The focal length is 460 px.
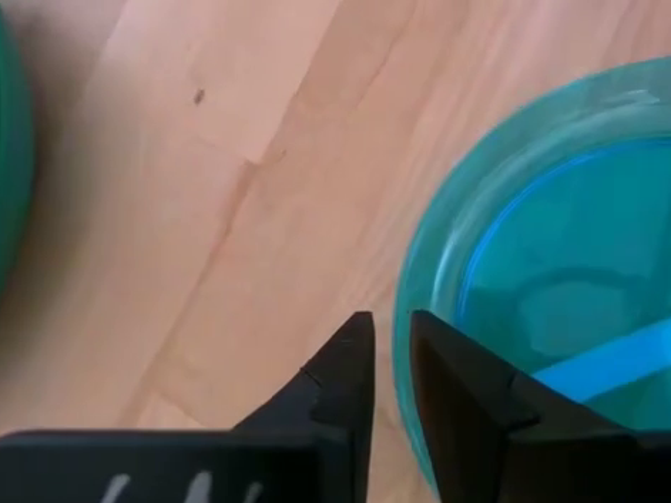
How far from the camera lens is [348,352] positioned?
80 mm

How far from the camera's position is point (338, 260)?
0.514ft

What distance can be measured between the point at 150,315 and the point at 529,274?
0.434 feet

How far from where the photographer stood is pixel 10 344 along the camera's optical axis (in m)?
0.184

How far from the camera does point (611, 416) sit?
12.5cm

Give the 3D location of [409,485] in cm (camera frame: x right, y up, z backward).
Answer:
(2.3, -7.1, -13.9)

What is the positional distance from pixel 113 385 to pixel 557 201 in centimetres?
16.6

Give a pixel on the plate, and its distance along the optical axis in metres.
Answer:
(626, 279), 0.131 metres

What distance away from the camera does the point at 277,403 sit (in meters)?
0.063

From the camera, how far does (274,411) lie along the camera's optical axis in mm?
61

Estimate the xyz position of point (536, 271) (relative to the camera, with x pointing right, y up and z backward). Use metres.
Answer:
(0.061, -0.006, -0.138)

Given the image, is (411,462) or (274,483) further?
(411,462)

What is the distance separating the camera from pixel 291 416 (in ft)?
0.193

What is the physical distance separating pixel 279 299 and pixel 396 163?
0.062 meters

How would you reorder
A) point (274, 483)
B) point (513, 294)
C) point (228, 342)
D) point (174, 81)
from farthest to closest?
point (174, 81) → point (228, 342) → point (513, 294) → point (274, 483)

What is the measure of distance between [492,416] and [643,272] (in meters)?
0.099

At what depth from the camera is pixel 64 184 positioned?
0.627ft
